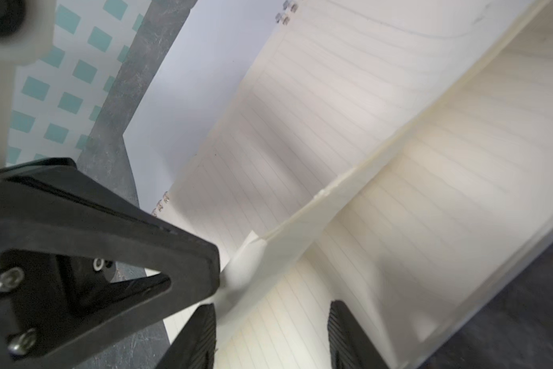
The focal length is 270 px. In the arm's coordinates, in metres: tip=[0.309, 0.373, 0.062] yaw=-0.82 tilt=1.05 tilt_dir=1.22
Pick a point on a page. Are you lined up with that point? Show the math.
Page: pixel (506, 162)
Where the gripper would land, going straight down: (332, 320)
Offset right in the picture ≈ 0.079 m
Offset up in the picture ≈ 0.054 m
Picture right, in the arm's axes = (cos(yaw), sin(yaw)) = (cos(-0.82), sin(-0.82)) = (0.682, -0.731)
Picture up, in the arm's axes = (-sin(yaw), cos(yaw)) = (0.731, 0.682)
Move = offset right · picture right + offset up · picture up = 0.079 · (0.682, -0.731) + 0.054 · (0.731, 0.682) = (0.093, -0.021) m
Target = tip + move = (0.309, 0.373) + (0.093, -0.021) = (0.402, 0.352) m
Length of the move = √(0.093² + (-0.021)²) = 0.095 m
Lined up (within 0.02 m)? 0.095 ≥ 0.02, so no
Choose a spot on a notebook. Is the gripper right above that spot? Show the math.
Notebook: pixel (434, 117)
Where the gripper would land, going straight down: (332, 320)
Offset right in the picture ≈ 0.062 m
Offset up in the picture ≈ 0.079 m
Picture right, in the arm's axes = (cos(yaw), sin(yaw)) = (cos(-0.82), sin(-0.82)) = (0.682, -0.731)
Picture up, in the arm's axes = (-sin(yaw), cos(yaw)) = (0.731, 0.682)
Move = offset right · picture right + offset up · picture up = 0.062 · (0.682, -0.731) + 0.079 · (0.731, 0.682) = (0.100, 0.009) m
Target = tip + move = (0.309, 0.373) + (0.100, 0.009) = (0.409, 0.382) m
Length of the move = √(0.100² + 0.009²) = 0.100 m
Lined up (within 0.02 m)? 0.100 ≥ 0.02, so no
